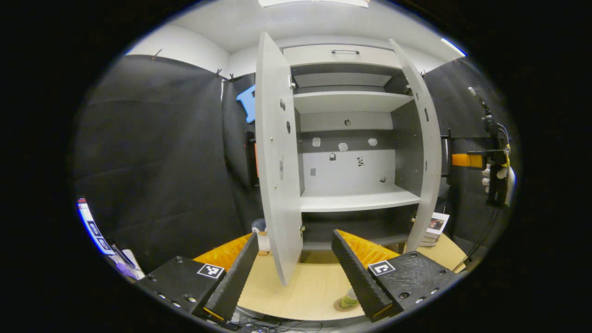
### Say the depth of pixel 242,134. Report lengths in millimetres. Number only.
1006

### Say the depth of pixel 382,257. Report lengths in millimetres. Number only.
80

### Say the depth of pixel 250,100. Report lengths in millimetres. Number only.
942

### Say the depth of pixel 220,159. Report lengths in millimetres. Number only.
933

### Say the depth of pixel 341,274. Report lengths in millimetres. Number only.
420

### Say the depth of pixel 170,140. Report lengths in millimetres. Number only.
600

